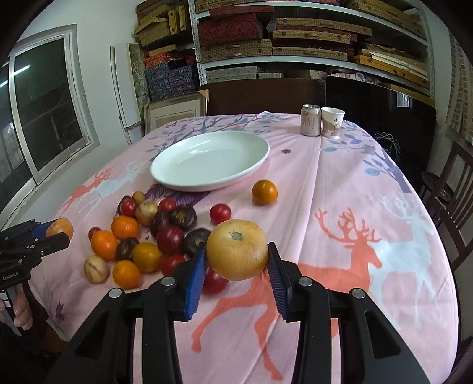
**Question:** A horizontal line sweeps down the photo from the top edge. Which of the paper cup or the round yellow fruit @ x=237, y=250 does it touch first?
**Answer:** the paper cup

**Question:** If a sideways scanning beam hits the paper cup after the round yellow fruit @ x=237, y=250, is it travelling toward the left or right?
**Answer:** right

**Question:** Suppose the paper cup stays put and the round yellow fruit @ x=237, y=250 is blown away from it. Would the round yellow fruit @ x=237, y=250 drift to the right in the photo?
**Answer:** no

